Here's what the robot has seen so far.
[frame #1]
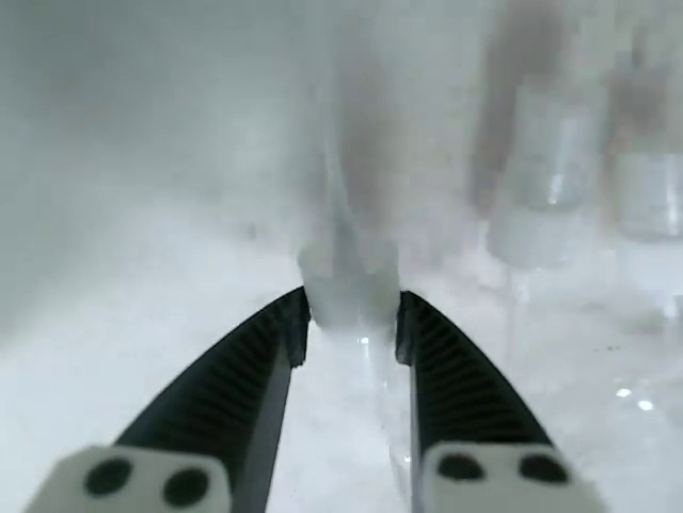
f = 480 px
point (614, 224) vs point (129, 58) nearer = Point (129, 58)
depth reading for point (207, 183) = 13.2 cm
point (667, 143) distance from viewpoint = 13.6 cm
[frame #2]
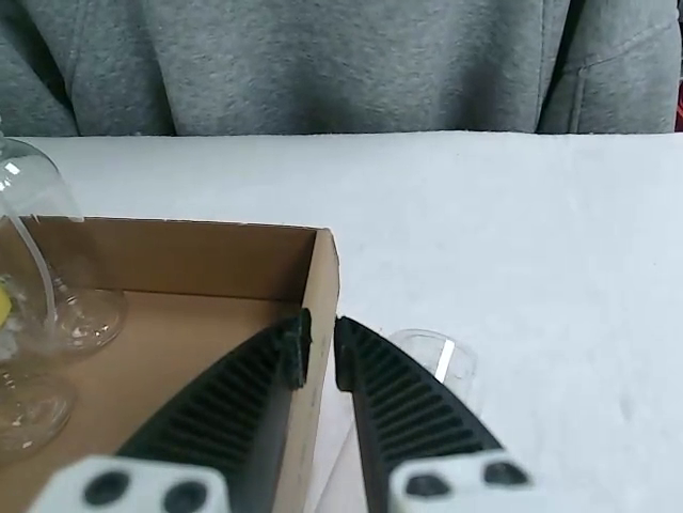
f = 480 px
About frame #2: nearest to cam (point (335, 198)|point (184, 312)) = Point (184, 312)
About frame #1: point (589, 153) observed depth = 13.4 cm
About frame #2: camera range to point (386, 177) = 32.6 cm
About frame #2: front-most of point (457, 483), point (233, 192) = Point (457, 483)
